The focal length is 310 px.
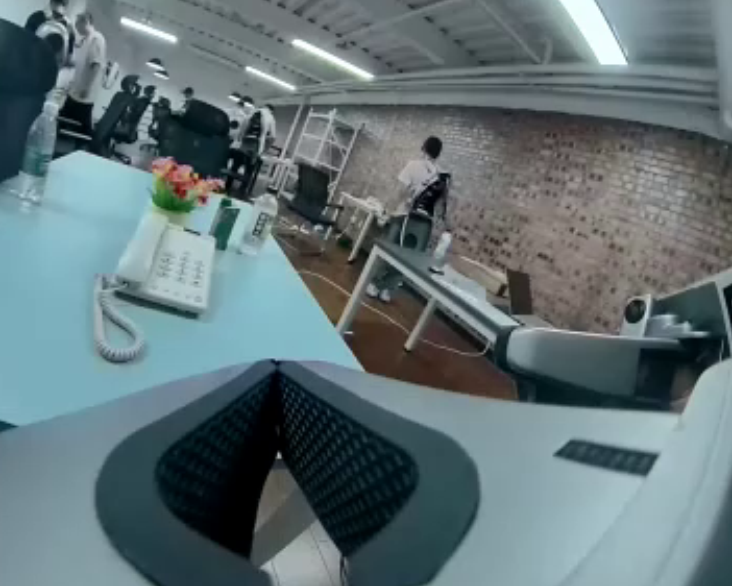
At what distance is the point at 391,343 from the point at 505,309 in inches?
46.51

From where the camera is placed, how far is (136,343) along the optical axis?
343 mm

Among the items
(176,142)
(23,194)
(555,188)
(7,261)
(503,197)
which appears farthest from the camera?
(503,197)

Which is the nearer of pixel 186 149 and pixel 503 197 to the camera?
pixel 186 149

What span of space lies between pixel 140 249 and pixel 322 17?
14.937 feet

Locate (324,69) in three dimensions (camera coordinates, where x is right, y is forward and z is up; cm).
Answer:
(-57.8, 460.1, 389.2)

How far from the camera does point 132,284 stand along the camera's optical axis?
0.404m

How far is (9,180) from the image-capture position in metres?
0.415

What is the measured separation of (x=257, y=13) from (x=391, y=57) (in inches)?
81.82

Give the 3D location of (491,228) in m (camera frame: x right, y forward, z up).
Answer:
(1.363, 3.380, 0.641)

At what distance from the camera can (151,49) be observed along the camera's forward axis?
3.238 meters

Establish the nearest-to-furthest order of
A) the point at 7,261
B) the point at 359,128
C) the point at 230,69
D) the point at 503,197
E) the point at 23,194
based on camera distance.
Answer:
the point at 7,261
the point at 23,194
the point at 503,197
the point at 230,69
the point at 359,128

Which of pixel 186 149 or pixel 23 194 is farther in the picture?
pixel 186 149

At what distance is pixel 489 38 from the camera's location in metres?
2.696

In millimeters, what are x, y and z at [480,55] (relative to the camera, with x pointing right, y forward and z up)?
(1572, 3150, 2741)

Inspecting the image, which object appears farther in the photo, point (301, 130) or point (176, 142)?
point (301, 130)

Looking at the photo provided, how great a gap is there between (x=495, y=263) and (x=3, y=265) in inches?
141.15

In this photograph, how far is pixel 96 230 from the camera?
50.0 cm

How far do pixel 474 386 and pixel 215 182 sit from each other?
8.019 ft

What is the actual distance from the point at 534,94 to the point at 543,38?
0.559 m

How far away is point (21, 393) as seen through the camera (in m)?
0.206

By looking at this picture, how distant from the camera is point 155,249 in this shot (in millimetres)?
458

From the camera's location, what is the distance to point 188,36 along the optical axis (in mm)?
3378
